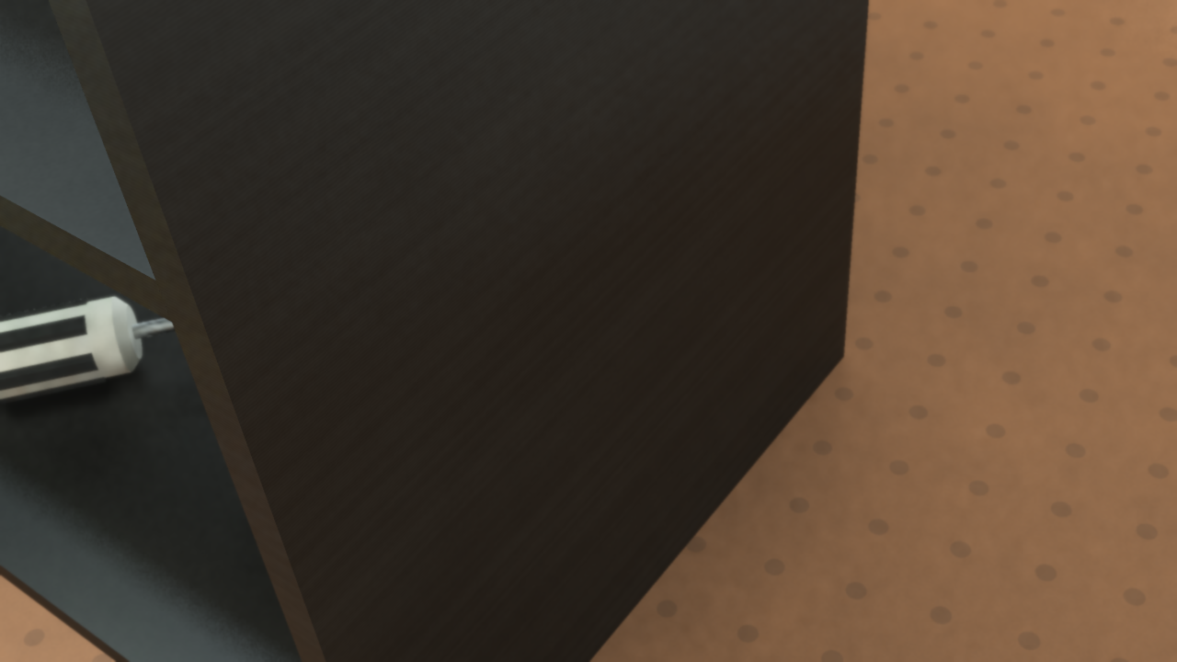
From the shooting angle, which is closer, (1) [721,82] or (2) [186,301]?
(2) [186,301]

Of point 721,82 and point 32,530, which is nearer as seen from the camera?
point 721,82

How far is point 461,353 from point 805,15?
0.360 ft

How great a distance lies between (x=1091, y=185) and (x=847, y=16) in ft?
0.533

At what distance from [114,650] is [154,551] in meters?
0.028

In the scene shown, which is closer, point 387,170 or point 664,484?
point 387,170

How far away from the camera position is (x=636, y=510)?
321 millimetres

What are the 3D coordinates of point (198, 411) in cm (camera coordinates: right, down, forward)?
(-10.5, 2.2, 38.9)

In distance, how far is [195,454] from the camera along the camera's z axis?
377 millimetres

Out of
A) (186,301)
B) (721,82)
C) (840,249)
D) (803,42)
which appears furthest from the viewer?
(840,249)

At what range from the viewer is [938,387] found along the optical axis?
15.16 inches

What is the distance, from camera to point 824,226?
13.68 inches

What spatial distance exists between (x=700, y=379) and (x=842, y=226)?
64 mm

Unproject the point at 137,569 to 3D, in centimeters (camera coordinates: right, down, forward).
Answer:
(-11.0, 5.8, 35.2)

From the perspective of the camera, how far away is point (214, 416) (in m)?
0.204

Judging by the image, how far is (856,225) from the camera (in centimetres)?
43.4

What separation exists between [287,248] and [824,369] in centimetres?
22.0

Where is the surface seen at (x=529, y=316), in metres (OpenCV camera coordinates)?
(-0.010, -0.002, 0.252)

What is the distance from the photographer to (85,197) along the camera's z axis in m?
0.202

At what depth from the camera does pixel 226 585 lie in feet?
1.136

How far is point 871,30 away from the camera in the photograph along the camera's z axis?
0.508 meters

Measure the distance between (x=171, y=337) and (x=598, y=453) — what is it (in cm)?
16.9

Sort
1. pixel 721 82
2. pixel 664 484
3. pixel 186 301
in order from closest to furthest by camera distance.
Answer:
pixel 186 301, pixel 721 82, pixel 664 484
